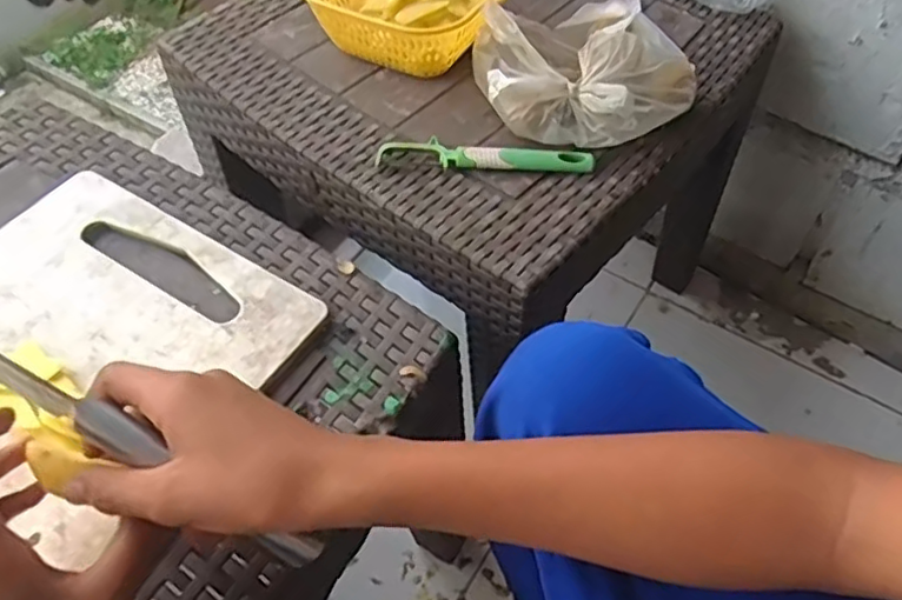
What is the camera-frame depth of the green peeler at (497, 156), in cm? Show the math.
Edge pixels: (377, 150), (595, 160)
Physical size across the view ≈ 17.6 cm
Size in the image = √((595 - 377)² + (160 - 150)²) = 218 px
Focal length ≈ 700 px
Depth = focal length × physical size / size in the image = 700 × 17.6 / 218 = 56.5 cm
